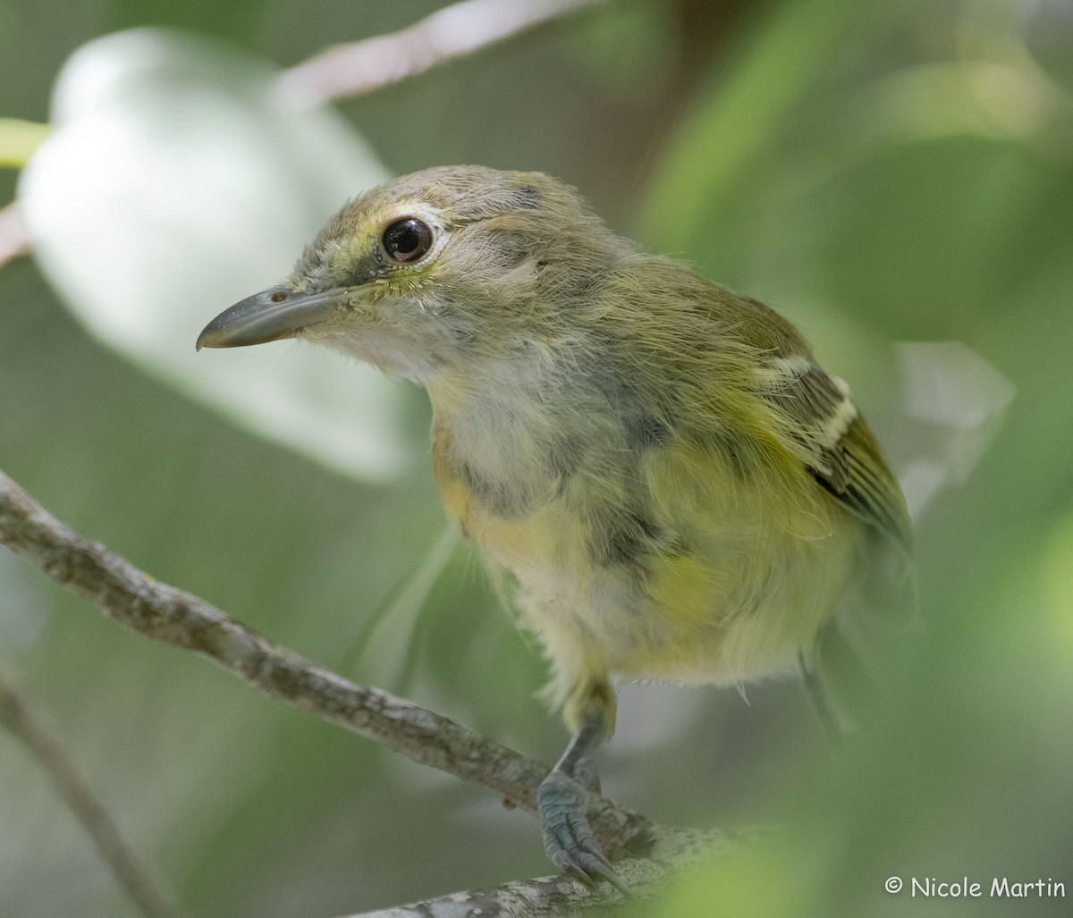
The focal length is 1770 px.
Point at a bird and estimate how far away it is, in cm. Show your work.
Pixel: (605, 444)
Opposite edges: (364, 192), (836, 718)
Size in pixels = sqrt((836 - 364)^2 + (718 - 192)^2) = 707 px
Physical size: about 8.0 cm
Depth = focal length * physical size / size in pixels = 1770 * 8.0 / 707 = 20.0 cm
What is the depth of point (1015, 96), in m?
0.25
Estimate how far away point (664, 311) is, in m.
0.20
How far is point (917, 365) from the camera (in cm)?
25.6
